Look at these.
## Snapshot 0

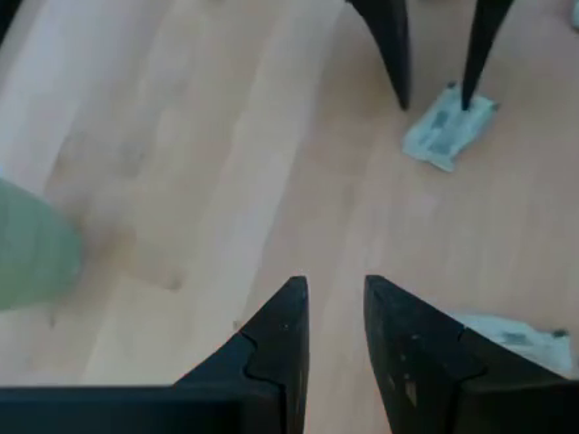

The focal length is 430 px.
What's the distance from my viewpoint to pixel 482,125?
approx. 25.0 centimetres
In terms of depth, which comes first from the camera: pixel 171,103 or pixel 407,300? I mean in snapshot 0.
pixel 407,300
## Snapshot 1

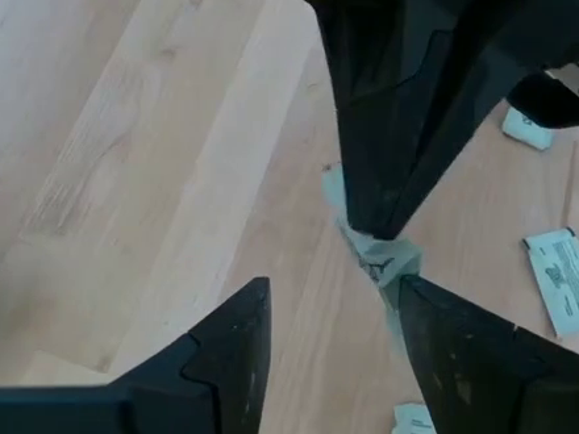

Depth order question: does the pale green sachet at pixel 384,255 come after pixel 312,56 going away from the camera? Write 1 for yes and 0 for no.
0
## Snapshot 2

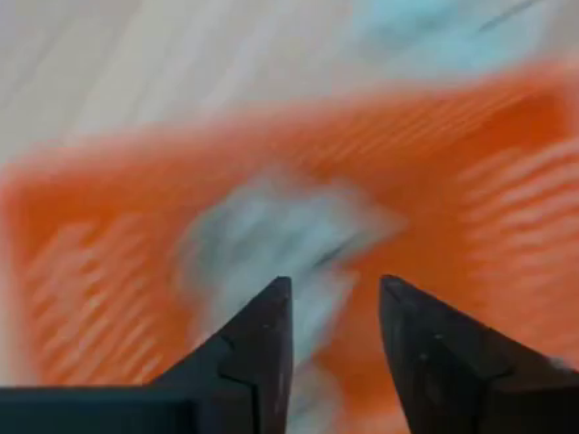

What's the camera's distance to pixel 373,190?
approx. 16.1 centimetres
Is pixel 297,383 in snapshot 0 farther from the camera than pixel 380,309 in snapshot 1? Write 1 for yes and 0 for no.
0
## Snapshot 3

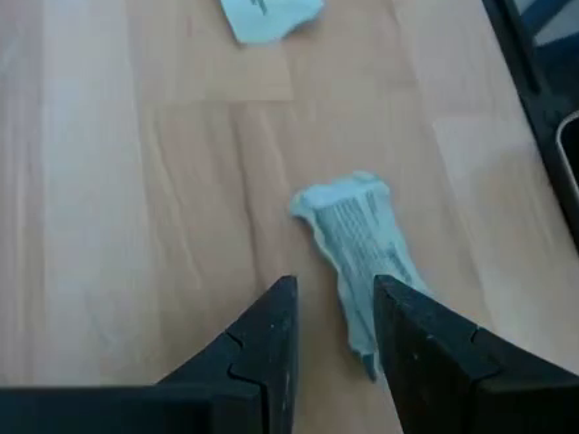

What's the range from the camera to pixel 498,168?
approx. 14.3 centimetres
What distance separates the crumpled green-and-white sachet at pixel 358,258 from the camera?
approx. 11.4 centimetres
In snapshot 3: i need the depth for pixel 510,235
approx. 13.5 centimetres
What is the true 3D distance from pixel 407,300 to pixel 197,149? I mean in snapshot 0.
approx. 23.7 centimetres
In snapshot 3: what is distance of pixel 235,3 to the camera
approx. 13.5 centimetres
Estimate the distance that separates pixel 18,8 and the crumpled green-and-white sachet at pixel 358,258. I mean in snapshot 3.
approx. 11.5 centimetres
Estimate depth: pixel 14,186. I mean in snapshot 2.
approx. 15.7 centimetres
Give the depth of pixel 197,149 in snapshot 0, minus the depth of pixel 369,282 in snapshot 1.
4.4 centimetres
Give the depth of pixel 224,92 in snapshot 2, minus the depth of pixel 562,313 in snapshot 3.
2.7 centimetres
